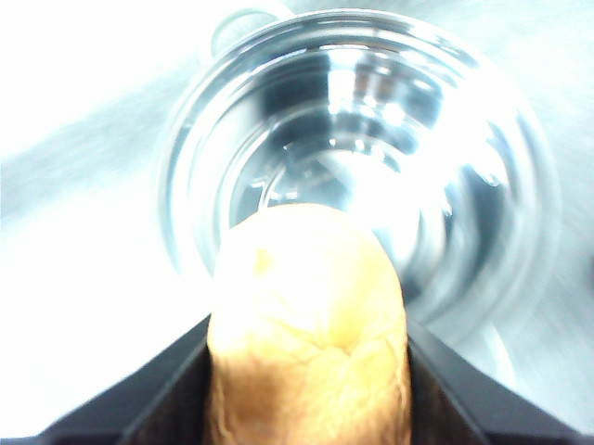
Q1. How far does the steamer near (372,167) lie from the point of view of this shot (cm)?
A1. 34.0

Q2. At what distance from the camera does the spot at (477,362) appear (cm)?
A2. 35.1

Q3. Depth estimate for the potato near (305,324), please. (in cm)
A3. 8.6

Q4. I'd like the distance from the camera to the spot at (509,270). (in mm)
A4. 240

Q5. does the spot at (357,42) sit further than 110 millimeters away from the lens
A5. Yep.

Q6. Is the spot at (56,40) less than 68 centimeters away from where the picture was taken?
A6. Yep.

